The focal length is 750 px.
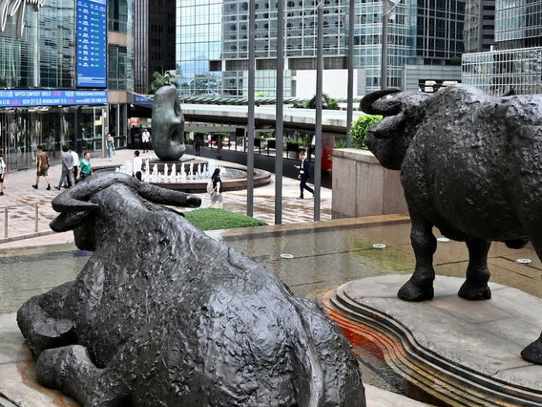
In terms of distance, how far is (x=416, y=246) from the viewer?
757cm

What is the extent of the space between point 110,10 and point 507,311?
46317mm

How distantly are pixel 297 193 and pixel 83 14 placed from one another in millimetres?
16055

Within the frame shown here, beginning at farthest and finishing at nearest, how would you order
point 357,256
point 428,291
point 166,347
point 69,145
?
point 69,145, point 357,256, point 428,291, point 166,347

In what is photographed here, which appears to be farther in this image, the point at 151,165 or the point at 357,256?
the point at 151,165

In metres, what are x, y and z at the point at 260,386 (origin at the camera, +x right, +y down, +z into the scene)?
(-0.05, 0.83, 3.48)

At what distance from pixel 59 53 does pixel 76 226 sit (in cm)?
3213

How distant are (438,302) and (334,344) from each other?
402 cm

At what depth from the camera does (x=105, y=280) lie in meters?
4.64

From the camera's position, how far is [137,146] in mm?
48974

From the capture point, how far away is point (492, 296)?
7.95 meters

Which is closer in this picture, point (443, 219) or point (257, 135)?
point (443, 219)

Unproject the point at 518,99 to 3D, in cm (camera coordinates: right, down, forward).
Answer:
(194, -82, 611)

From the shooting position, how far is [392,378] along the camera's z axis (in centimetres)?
608

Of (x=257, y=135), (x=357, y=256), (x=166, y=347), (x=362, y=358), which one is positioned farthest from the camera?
(x=257, y=135)

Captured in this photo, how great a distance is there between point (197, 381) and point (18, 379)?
1.96 meters

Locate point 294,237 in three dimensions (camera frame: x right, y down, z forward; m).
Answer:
(0.35, 0.52, 11.82)

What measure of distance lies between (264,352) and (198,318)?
381 millimetres

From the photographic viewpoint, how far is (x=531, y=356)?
6.09 meters

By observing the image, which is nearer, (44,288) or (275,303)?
(275,303)

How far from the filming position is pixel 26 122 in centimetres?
3507

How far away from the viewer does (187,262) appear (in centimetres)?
427

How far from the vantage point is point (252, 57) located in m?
18.7
